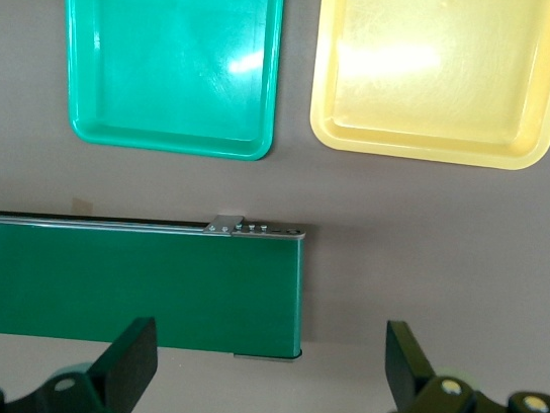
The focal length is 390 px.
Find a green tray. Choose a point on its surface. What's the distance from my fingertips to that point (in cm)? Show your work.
Where the fingertips would meet: at (275, 329), depth: about 16.4 cm
Green tray: at (173, 22), depth: about 46.1 cm
Ahead = object depth - fingertip depth = 46.1 - 16.4 = 29.7 cm
Right of the fingertips: about -14.1 cm
Down from the fingertips: about -25.4 cm
Straight-line distance = sqrt(ahead^2 + right^2 + down^2) = sqrt(29.7^2 + (-14.1)^2 + (-25.4)^2) = 41.5 cm
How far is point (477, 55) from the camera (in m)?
0.435
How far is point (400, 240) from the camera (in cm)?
49.2
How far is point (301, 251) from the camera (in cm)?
44.2
